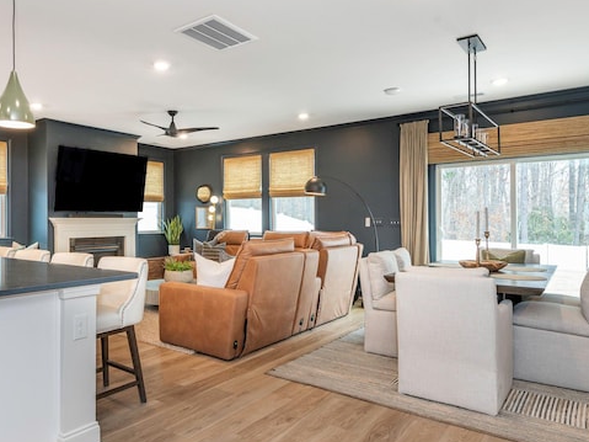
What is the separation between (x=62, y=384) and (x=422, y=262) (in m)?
5.00

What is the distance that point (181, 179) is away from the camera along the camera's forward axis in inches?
361

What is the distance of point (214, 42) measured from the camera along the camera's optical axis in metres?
3.80

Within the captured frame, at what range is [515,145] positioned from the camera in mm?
5721

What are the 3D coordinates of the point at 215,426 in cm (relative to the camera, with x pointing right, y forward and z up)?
(-45, 257, -118)

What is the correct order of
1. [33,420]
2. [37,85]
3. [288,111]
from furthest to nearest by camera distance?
[288,111] → [37,85] → [33,420]

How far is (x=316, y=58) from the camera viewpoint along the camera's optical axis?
431 centimetres

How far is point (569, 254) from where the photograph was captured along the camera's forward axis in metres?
5.59

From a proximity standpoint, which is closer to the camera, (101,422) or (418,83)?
(101,422)

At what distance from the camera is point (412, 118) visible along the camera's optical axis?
6.57 metres

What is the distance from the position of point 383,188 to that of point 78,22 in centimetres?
460

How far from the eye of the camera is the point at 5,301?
1945 millimetres

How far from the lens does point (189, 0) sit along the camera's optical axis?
10.2 feet

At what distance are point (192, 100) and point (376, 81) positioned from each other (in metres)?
2.18

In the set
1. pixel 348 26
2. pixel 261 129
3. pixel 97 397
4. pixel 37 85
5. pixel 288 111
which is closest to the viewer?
pixel 97 397

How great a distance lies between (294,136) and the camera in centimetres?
772

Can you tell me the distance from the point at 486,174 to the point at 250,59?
3.53 metres

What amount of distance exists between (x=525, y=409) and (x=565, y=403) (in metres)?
0.32

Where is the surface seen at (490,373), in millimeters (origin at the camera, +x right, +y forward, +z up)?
(1163, 2809, -915)

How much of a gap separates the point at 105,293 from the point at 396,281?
192 centimetres

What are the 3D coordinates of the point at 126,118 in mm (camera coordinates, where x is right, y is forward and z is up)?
(-2431, 6538, 1465)

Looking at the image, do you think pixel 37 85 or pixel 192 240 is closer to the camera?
pixel 37 85

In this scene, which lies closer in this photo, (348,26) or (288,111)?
(348,26)
